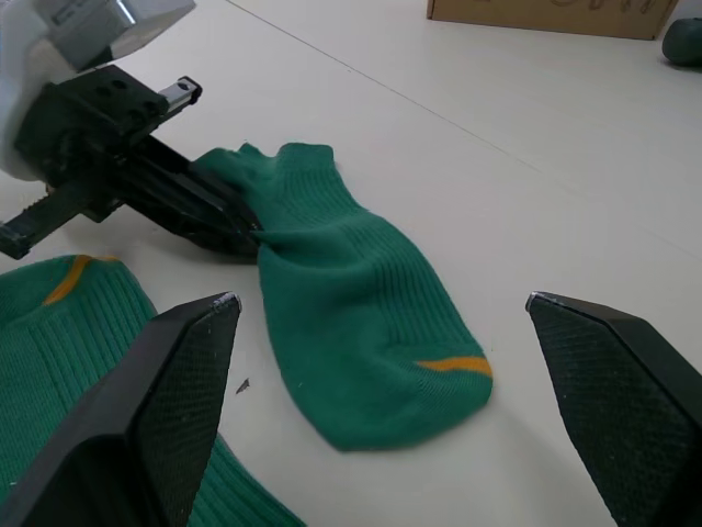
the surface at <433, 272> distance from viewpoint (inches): 7.4
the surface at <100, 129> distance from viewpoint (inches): 6.5
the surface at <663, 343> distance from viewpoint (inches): 2.7
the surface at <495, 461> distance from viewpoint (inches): 5.3
